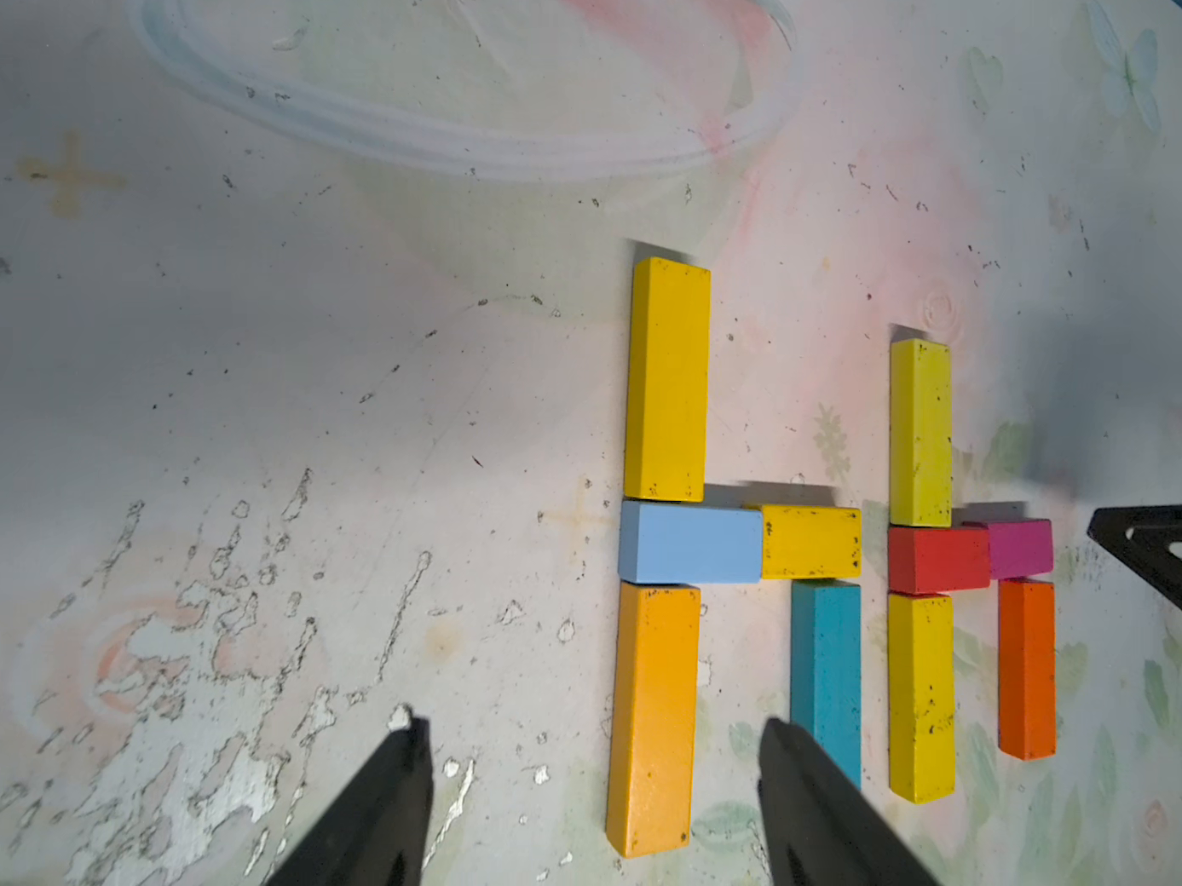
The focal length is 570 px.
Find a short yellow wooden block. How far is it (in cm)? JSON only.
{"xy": [666, 419], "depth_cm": 22.5}
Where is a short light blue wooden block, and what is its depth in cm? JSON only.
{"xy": [683, 543], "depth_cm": 22.4}
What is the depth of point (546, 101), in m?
0.226
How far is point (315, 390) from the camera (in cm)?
18.6
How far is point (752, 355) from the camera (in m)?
0.262
